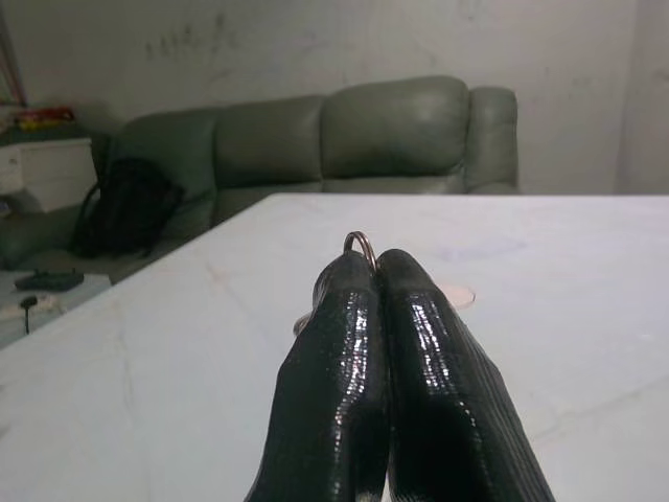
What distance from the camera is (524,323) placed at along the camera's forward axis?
13.48 inches

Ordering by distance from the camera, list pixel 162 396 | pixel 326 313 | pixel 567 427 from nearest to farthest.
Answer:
pixel 326 313, pixel 567 427, pixel 162 396

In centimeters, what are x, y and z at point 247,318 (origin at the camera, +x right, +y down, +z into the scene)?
(-8.1, 6.6, 39.7)

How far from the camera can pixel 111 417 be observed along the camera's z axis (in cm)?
28.7

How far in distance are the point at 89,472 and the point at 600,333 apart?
358 millimetres

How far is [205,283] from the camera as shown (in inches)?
19.05

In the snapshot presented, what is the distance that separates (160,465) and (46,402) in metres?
0.132

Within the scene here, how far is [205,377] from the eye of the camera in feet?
1.049

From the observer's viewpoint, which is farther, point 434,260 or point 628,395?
point 434,260

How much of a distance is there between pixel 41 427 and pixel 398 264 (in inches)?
12.30

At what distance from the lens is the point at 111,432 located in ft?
0.899

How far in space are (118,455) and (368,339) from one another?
0.257 metres

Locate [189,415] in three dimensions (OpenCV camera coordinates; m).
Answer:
(-0.095, 0.111, 0.281)

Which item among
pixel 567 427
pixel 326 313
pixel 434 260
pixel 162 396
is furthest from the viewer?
pixel 434 260

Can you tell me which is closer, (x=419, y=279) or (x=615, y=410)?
(x=419, y=279)

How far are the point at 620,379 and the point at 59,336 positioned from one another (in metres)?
0.467

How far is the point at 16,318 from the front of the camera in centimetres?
103.3

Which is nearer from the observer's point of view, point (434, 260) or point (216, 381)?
point (216, 381)

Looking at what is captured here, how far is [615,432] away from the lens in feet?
0.763

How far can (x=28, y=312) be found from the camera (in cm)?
105.2

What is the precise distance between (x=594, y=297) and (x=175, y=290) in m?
0.421

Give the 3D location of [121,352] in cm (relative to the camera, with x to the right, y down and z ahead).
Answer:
(-18.2, 9.1, 36.5)

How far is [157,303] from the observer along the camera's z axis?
0.450 m
